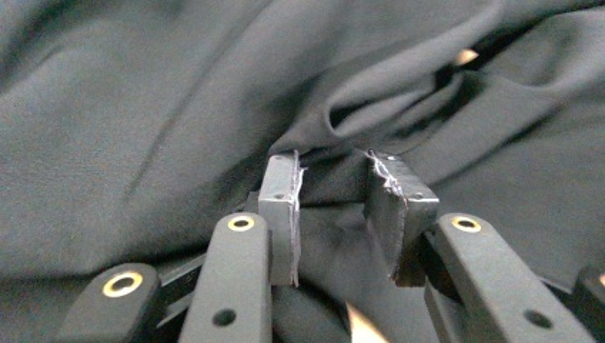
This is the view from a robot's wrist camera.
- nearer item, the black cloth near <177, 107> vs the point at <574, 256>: black cloth near <177, 107>
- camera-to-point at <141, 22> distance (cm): 10.1
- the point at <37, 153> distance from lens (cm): 8.7
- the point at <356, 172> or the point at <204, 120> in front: point at <204, 120>
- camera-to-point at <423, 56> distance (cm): 10.3
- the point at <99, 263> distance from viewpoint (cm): 9.0
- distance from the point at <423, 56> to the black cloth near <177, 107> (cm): 8.2
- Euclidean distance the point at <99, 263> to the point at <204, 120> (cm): 5.2
